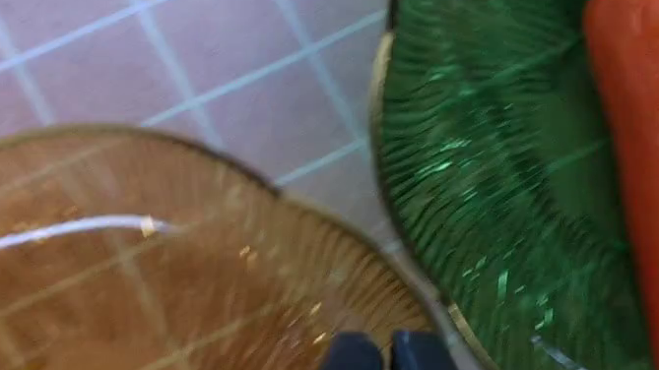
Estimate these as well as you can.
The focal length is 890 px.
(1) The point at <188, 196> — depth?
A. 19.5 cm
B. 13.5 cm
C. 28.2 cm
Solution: C. 28.2 cm
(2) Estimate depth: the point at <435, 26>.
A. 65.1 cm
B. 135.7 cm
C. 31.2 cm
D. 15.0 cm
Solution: C. 31.2 cm
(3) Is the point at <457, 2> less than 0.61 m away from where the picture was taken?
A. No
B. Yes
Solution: B. Yes
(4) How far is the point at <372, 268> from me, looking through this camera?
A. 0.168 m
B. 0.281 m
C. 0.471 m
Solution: B. 0.281 m
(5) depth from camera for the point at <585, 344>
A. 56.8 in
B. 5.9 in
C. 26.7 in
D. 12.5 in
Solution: D. 12.5 in
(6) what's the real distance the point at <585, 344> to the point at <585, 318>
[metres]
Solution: 0.010 m.
